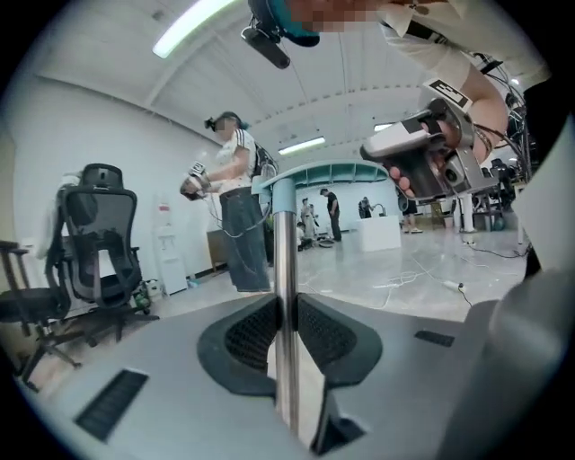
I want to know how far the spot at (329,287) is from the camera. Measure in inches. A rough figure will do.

49 in

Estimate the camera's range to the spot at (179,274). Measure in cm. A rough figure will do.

151 cm

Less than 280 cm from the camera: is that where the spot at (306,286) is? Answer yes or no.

yes

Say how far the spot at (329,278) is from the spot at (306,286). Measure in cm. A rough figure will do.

30 cm

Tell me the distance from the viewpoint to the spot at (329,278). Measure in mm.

1455 mm

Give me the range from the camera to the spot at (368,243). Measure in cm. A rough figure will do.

226 cm

